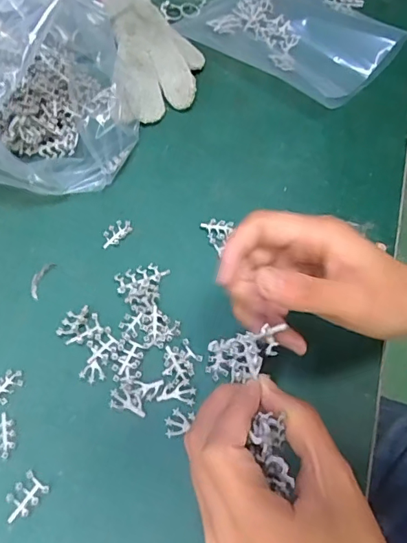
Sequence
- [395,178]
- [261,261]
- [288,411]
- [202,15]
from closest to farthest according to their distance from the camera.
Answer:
[288,411]
[261,261]
[395,178]
[202,15]

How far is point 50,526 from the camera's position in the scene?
0.996 feet

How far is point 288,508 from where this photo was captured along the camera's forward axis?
0.20 metres

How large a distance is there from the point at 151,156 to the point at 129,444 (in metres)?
0.24

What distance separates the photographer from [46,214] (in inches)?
16.05

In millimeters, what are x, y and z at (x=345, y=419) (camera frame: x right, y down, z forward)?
(98, 101, 335)

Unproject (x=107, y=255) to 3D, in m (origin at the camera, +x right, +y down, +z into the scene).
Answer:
(-0.076, -0.013, 0.389)

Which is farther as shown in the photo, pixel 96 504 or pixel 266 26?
pixel 266 26

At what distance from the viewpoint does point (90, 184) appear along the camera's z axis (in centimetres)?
41.2

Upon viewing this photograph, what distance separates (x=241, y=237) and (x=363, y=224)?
18.0 cm

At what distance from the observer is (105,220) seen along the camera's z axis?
0.40m

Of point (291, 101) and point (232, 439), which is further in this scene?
point (291, 101)

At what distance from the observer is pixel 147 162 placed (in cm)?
43.0

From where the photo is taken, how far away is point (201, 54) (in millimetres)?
478

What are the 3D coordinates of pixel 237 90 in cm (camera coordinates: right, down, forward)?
(3.3, -17.5, 46.4)

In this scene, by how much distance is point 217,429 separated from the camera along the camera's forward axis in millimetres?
203

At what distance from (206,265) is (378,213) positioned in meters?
0.15

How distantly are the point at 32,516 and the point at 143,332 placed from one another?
13.1cm

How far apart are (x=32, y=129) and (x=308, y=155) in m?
0.24

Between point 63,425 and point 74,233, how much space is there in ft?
0.49

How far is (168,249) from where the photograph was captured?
0.39 m

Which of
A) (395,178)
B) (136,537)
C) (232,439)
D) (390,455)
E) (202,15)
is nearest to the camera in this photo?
(232,439)

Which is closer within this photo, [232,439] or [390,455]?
[232,439]
